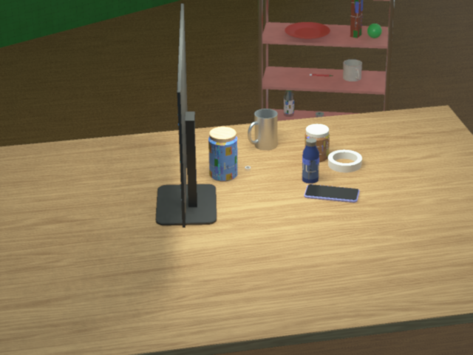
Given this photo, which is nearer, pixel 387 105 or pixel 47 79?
pixel 387 105

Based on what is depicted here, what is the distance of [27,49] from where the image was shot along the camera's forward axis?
6.358 metres

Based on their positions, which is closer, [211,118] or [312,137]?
[312,137]

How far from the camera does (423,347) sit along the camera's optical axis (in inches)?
155.61

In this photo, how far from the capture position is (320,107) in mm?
5660

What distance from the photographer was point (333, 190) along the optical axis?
10.855 feet

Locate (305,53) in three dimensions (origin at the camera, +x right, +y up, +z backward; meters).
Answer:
(0.376, 0.674, -6.267)

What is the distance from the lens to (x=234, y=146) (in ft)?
10.947

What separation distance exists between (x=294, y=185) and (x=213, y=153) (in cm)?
25.4

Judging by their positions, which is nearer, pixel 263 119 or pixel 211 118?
pixel 263 119

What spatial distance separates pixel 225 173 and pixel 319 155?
0.996 ft

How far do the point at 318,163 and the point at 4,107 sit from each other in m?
2.754

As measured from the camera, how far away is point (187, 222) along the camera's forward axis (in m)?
3.158

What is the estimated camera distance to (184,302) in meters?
2.837

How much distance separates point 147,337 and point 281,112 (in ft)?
9.792

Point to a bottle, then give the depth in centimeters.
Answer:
[310,162], 332.7 centimeters

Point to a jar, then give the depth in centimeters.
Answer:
(321,139), 343.8 centimeters

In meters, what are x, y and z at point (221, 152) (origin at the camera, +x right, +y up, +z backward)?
(-0.044, 0.072, -3.327)

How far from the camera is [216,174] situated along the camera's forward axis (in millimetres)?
3366
